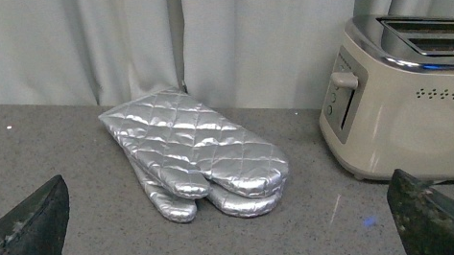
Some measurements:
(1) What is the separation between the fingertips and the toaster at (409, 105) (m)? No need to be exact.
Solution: 0.43
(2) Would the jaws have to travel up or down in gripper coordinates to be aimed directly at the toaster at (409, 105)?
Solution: down
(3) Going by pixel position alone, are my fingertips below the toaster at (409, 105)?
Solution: yes
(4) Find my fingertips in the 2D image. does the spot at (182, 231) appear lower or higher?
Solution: lower
